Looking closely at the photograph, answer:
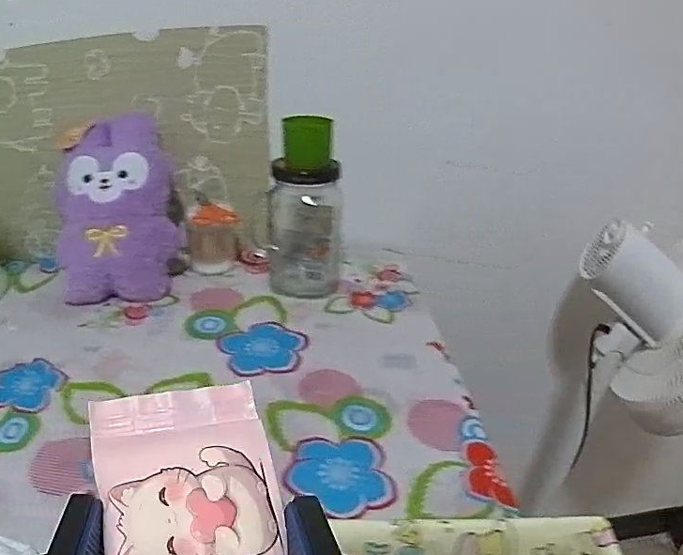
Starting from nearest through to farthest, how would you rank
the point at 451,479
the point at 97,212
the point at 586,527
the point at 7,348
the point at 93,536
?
1. the point at 93,536
2. the point at 586,527
3. the point at 451,479
4. the point at 7,348
5. the point at 97,212

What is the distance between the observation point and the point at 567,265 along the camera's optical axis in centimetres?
82.0

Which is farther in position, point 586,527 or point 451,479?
point 451,479

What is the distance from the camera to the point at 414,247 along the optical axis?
2.539 ft

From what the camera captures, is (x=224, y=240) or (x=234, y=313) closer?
(x=234, y=313)

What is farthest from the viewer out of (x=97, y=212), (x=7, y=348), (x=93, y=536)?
(x=97, y=212)

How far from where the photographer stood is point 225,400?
5.07 inches

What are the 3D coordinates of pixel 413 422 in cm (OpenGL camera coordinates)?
(6.0, -11.2, -45.1)

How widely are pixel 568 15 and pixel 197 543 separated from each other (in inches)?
30.09

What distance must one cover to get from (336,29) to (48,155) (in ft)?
1.260

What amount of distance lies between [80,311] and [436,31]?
52.9 cm

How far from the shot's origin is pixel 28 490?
0.341 m

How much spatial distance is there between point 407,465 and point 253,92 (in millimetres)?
461

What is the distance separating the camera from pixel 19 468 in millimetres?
359

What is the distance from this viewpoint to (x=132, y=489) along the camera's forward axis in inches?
4.23

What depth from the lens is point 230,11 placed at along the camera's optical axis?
0.615 meters

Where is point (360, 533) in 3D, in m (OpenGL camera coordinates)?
(0.012, -0.108, -0.232)

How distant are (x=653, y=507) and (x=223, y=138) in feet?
3.967

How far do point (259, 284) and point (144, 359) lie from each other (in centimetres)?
17.9

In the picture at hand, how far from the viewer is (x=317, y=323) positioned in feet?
1.885

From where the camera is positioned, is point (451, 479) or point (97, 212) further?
point (97, 212)

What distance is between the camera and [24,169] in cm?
64.6

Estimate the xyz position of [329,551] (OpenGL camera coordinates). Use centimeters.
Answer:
(0.0, -4.7, -9.4)
